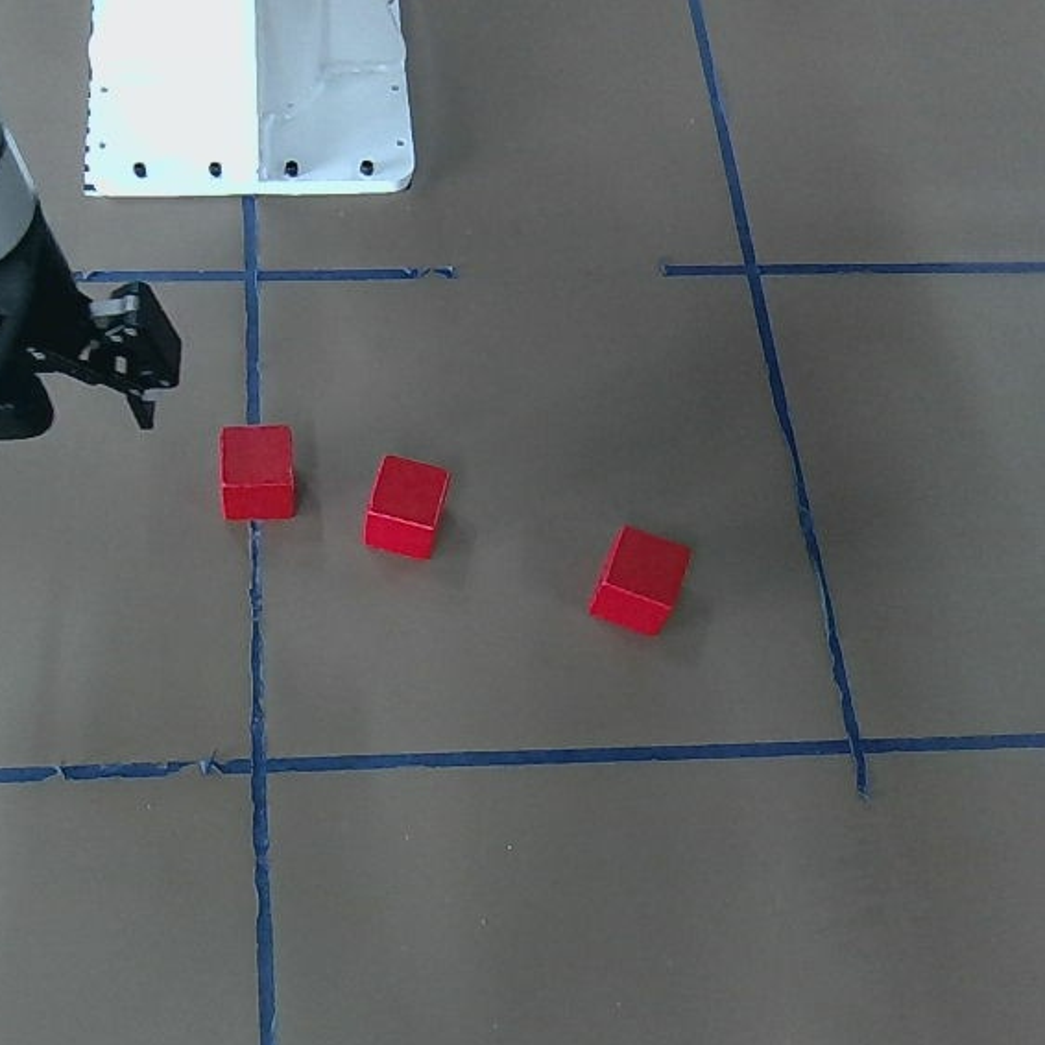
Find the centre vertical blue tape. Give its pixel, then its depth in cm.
(268, 1005), 77.6 cm
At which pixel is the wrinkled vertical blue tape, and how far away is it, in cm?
(765, 336), 99.7 cm
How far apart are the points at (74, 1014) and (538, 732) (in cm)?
34.4
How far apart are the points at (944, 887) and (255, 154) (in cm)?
72.9
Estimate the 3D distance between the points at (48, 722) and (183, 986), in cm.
19.5
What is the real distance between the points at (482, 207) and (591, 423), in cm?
21.3
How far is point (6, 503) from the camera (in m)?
0.91
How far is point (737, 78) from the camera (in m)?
1.11
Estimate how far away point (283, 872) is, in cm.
81.1
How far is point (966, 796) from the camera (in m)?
0.85
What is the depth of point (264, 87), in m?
1.00
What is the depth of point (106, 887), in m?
0.80
